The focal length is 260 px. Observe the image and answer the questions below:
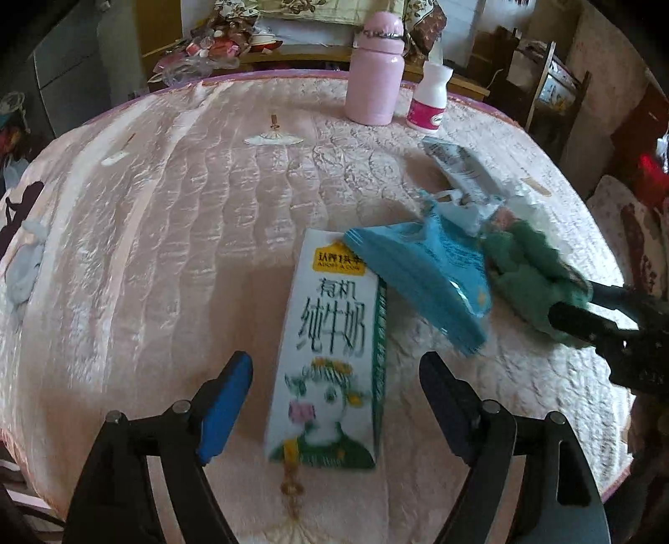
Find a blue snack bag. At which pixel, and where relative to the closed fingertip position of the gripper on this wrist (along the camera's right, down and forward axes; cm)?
(422, 275), offset (4.3, -4.0, -1.3)

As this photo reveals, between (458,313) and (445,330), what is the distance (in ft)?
0.036

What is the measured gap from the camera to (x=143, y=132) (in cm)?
28.1

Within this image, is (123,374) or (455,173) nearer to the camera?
(123,374)

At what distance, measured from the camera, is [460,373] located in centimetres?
14.2

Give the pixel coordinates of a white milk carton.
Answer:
(330,356)

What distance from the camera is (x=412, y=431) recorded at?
12.3 cm

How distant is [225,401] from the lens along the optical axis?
79 mm

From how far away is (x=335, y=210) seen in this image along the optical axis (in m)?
0.202

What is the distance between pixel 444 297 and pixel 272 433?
0.098m

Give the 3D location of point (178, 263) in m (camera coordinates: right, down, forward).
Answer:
(-0.116, -0.018, 0.166)

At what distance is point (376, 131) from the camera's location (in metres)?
0.284

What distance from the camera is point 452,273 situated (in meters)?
0.119

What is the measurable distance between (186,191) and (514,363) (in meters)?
0.314

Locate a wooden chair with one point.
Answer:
(541,85)

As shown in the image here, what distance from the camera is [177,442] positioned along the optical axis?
5.3 centimetres

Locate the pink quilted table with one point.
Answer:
[167,218]

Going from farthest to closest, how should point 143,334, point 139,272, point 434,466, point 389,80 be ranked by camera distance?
point 389,80 → point 139,272 → point 143,334 → point 434,466

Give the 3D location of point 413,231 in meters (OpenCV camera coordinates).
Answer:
(0.046, -0.032, 0.140)

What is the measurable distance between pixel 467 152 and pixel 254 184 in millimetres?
209

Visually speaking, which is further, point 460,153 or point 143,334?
point 460,153
